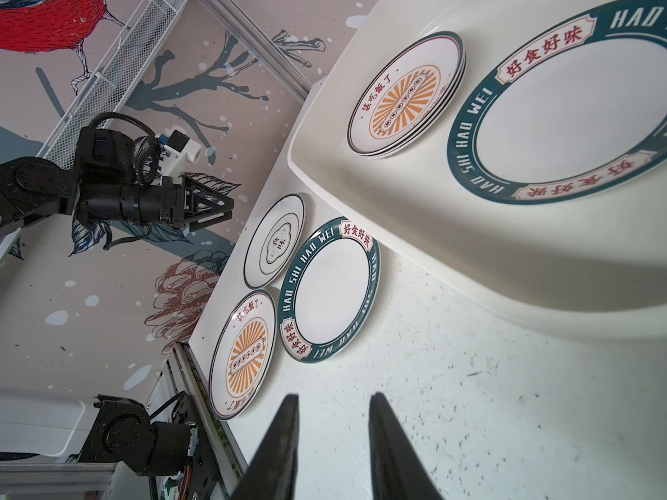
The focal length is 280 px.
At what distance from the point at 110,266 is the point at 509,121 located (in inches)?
29.79

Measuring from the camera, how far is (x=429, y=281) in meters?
0.268

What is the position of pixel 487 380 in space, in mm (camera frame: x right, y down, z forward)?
(111, 87, 203)

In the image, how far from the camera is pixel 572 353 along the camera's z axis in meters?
0.176

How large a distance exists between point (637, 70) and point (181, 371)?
0.777 m

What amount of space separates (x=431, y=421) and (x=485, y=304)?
129 mm

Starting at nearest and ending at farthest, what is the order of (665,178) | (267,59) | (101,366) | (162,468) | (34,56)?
(665,178) → (162,468) → (34,56) → (101,366) → (267,59)

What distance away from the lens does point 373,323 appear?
0.966 feet

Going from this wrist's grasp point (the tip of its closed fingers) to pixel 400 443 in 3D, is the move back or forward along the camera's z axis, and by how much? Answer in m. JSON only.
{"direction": "back", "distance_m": 0.023}

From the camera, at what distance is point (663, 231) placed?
0.542ft

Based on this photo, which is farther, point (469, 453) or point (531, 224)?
point (531, 224)

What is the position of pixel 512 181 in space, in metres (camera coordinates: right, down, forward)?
(0.152, -0.055, 0.239)

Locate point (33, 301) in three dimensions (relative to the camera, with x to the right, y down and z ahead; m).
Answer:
(-0.586, 0.093, 0.550)

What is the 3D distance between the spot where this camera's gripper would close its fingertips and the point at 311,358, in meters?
0.230

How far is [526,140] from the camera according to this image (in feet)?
0.813

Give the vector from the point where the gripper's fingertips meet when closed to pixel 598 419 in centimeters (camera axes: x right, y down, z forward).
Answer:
(14.8, 3.9, 6.3)

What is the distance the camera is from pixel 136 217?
1.387 feet

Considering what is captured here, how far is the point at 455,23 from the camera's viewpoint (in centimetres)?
39.2

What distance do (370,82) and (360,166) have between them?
0.137 meters

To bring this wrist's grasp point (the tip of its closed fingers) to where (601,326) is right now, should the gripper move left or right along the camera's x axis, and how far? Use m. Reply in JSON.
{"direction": "right", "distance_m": 0.100}

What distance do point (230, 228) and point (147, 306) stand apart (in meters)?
0.257

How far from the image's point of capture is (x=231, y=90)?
2.348 ft

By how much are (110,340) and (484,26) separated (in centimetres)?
86.8

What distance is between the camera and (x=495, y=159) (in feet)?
0.859

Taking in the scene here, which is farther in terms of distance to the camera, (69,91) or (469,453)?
(69,91)

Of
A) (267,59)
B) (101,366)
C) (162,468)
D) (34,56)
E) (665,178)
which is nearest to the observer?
(665,178)

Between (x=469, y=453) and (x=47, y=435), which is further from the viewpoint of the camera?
(x=47, y=435)
